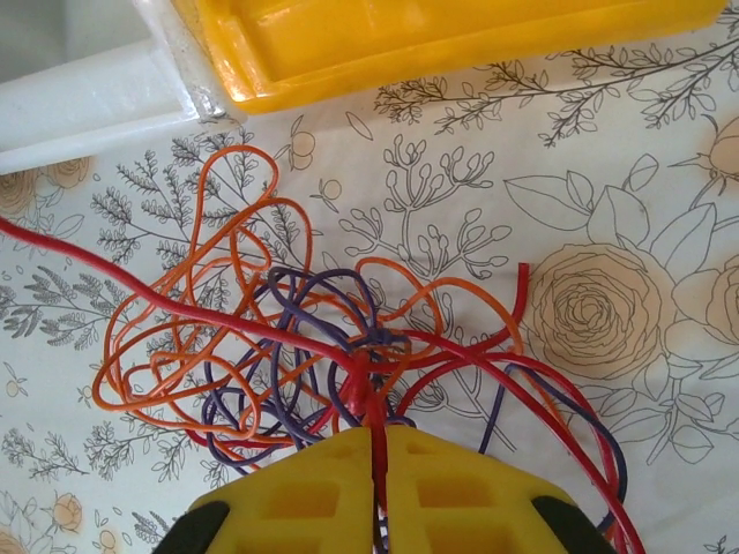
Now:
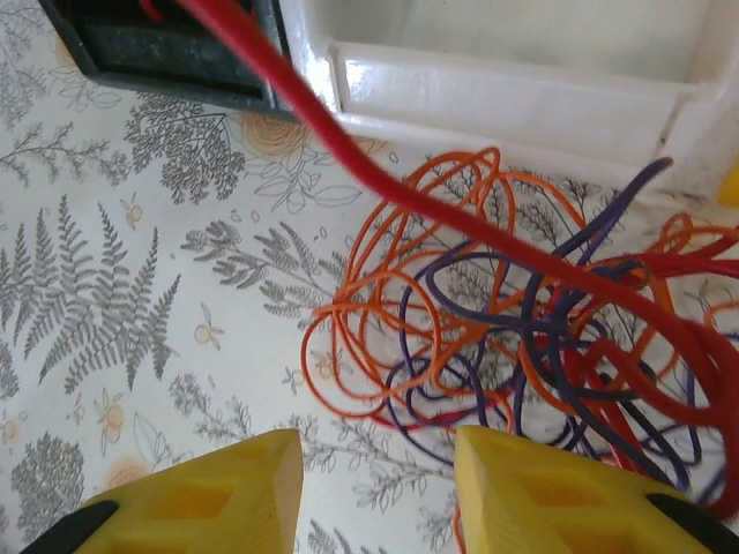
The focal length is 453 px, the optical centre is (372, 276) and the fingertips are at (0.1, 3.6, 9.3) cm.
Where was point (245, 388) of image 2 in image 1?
[54, 420]
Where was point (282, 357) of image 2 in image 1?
[71, 380]
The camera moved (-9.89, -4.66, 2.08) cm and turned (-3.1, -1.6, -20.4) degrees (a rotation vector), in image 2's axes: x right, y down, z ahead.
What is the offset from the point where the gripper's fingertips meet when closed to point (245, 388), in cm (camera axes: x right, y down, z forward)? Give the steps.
Same point in image 1: (54, 420)
Lens distortion: small
Without the rotation = (54, 420) rotated by (3.1, 1.6, 20.4) degrees = (50, 278)
Parallax in x = 50 - 245 = -195 px
Pixels from centre = 50 - 372 = -322 px
Depth = (focal length * move right - pixels from centre * move ahead) / parallax = (453 * (-9.89) - (-322) * 2.08) / (-195) = (-4480.17 - (-669.76)) / (-195) = -3810.41 / (-195) = 19.5 cm
Right of the camera = (x - centre x) * depth / focal length = (245 - 372) * 19.5 / 453 = -5.5 cm
Down from the camera = (y - centre y) * depth / focal length = (388 - 276) * 19.5 / 453 = 4.8 cm
Offset = (right, down, depth) - fingertips = (-5.5, 4.8, 19.5) - (0.1, 3.6, 9.3) = (-5.6, 1.2, 10.2) cm
Between the fingers? no
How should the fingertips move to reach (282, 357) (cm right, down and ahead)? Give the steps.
Same point in image 1: (71, 380)
Lens distortion: small
Without the rotation = (71, 380) rotated by (3.1, 1.6, 20.4) degrees = (77, 247)
Parallax in x = 77 - 282 = -205 px
Pixels from centre = 77 - 372 = -295 px
Depth = (focal length * move right - pixels from centre * move ahead) / parallax = (453 * (-9.89) - (-295) * 2.08) / (-205) = (-4480.17 - (-613.6)) / (-205) = -3866.57 / (-205) = 18.9 cm
Right of the camera = (x - centre x) * depth / focal length = (282 - 372) * 18.9 / 453 = -3.8 cm
Down from the camera = (y - centre y) * depth / focal length = (357 - 276) * 18.9 / 453 = 3.4 cm
Offset = (right, down, depth) - fingertips = (-3.8, 3.4, 18.9) - (0.1, 3.6, 9.3) = (-3.9, -0.2, 9.6) cm
Between the fingers? no
